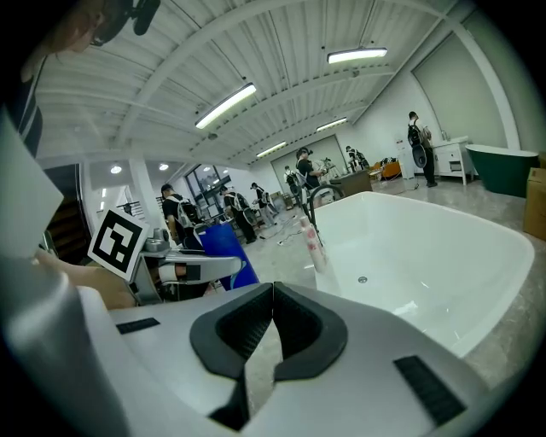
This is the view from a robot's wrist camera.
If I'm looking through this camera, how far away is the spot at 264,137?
approximately 4.04 m

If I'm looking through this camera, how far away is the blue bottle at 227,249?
approximately 0.19 m

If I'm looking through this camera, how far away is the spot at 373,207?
approximately 1.03 m

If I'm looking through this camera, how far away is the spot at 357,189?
approximately 1.78 m

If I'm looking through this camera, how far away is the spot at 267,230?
approximately 3.67 m

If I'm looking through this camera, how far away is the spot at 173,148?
approximately 2.33 m

